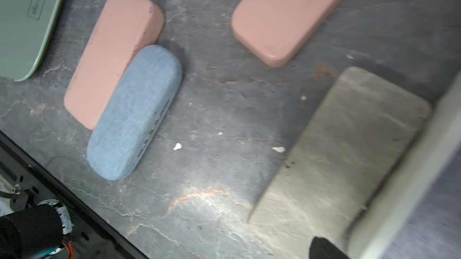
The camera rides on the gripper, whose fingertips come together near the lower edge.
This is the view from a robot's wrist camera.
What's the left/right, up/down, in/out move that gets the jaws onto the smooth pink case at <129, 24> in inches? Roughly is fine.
left 4 in, then up 3 in, then forward 8 in
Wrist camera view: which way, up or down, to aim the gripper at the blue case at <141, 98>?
up
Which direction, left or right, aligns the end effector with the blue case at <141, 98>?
left
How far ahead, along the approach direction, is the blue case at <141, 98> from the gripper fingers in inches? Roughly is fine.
6 in
